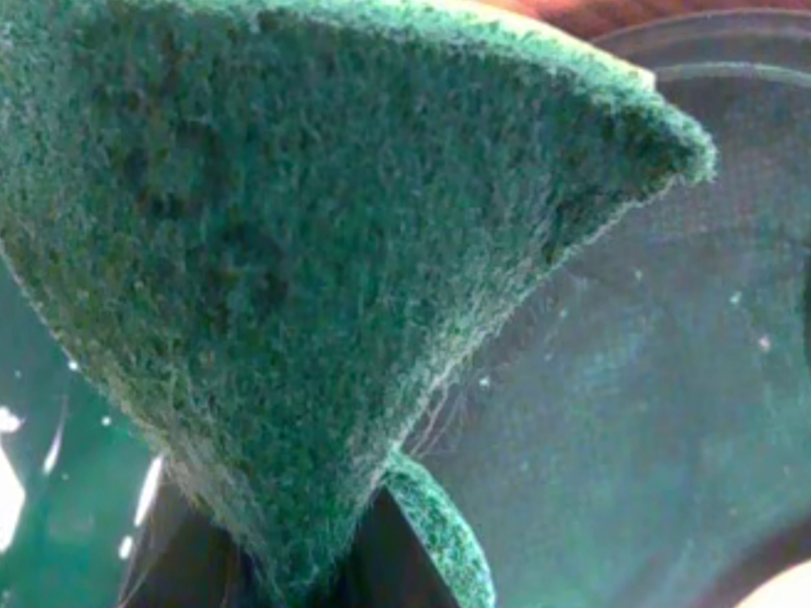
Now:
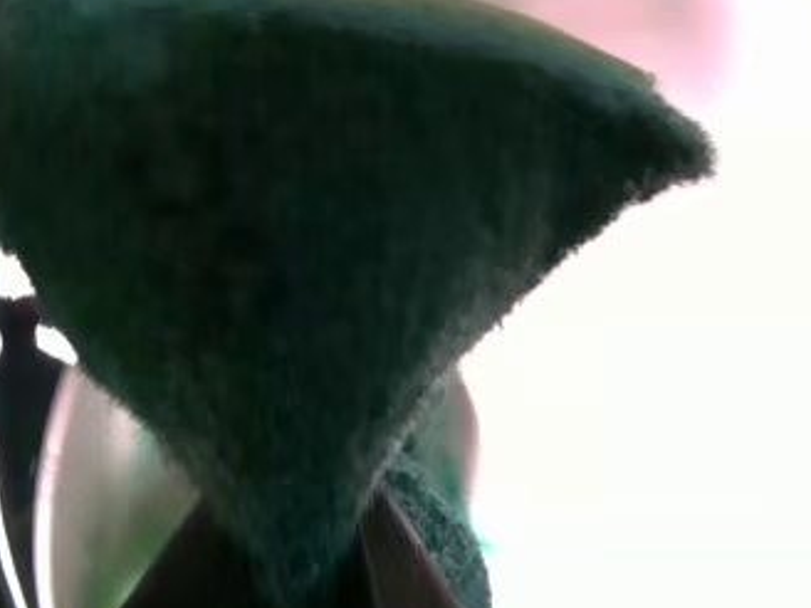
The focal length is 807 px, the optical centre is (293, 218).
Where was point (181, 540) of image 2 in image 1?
on the gripper
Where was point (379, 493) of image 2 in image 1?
on the gripper
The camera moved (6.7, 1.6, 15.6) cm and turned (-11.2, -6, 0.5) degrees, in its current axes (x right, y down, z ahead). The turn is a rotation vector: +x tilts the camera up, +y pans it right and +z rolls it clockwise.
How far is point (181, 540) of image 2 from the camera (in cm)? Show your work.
In image 1: it moves with the camera, so can't triangulate
Depth by eye ~ 7.2 cm
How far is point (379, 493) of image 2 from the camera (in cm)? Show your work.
In image 1: it moves with the camera, so can't triangulate
Depth by eye ~ 8.3 cm
